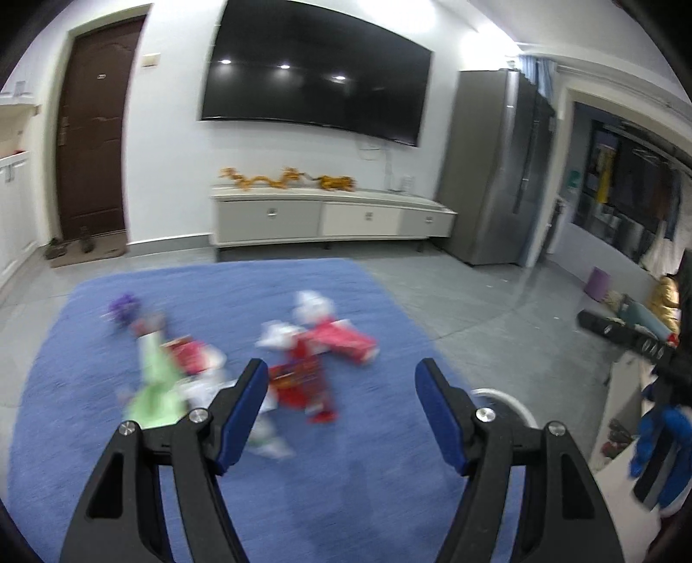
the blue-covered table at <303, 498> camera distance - 166 millimetres
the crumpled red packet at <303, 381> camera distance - 237 millimetres
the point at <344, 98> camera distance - 1374 millimetres
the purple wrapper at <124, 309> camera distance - 269 millimetres
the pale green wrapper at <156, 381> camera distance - 182 millimetres
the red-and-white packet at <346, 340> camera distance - 303 millimetres
